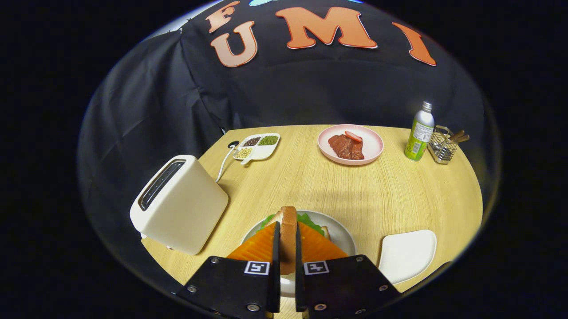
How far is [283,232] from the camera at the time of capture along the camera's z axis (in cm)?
11.5

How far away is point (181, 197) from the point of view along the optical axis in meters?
0.199

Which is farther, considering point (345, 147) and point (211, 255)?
point (345, 147)

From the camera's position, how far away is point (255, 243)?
0.097 metres

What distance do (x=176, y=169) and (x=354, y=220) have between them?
1.350 feet

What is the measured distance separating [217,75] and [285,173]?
80.7cm

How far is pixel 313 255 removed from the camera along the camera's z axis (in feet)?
0.262

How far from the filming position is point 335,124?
0.639m

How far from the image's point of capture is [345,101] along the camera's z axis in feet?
1.762

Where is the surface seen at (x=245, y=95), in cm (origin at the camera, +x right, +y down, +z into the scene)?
(-24.0, -45.3, 70.7)

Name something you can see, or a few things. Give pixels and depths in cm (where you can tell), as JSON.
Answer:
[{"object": "white tray", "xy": [406, 255]}, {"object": "white toaster", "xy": [177, 204], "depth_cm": 19.0}, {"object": "round plate", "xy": [344, 235], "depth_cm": 20.7}, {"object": "wooden table", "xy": [355, 190], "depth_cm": 30.3}, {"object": "wire basket", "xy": [443, 144]}, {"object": "green bottle", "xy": [419, 131]}]

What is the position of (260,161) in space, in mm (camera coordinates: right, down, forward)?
(-85, -13, 449)

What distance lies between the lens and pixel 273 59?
1.578 ft

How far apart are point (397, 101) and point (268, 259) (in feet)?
2.290

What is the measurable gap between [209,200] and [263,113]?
2.144 feet

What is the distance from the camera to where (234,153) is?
482mm

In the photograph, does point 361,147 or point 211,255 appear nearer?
point 211,255

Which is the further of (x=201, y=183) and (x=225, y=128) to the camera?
(x=225, y=128)
